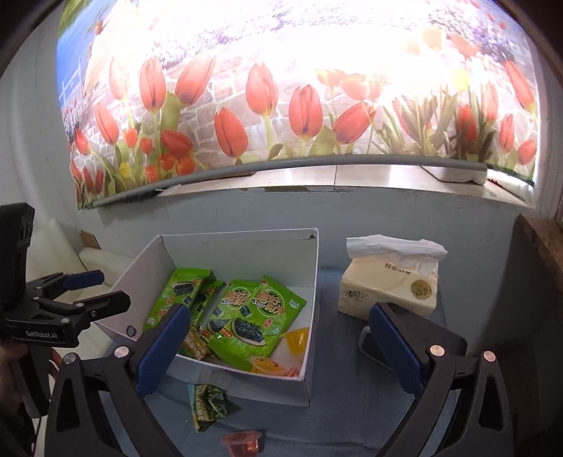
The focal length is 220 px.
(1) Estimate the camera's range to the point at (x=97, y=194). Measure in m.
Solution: 0.523m
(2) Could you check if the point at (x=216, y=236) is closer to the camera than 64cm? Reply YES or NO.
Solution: YES
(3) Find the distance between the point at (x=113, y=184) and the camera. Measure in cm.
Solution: 48.9cm
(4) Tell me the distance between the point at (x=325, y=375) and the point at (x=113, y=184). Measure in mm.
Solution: 696mm
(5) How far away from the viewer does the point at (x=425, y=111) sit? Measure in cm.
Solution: 26.3cm
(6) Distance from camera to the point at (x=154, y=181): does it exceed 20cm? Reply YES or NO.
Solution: YES
